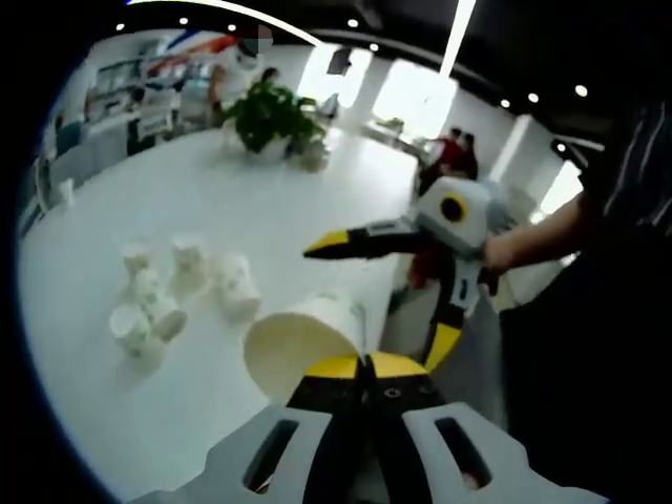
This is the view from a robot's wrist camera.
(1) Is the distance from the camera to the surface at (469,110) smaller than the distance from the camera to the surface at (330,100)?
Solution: no
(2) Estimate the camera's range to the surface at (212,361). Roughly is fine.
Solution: 23 cm
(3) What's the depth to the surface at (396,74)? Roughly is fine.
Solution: 366 cm
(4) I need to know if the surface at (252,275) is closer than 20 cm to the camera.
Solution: no
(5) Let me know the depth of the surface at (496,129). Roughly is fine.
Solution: 386 cm
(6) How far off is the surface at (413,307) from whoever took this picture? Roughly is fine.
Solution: 42 cm
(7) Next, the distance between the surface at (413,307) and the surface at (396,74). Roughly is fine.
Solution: 533 cm
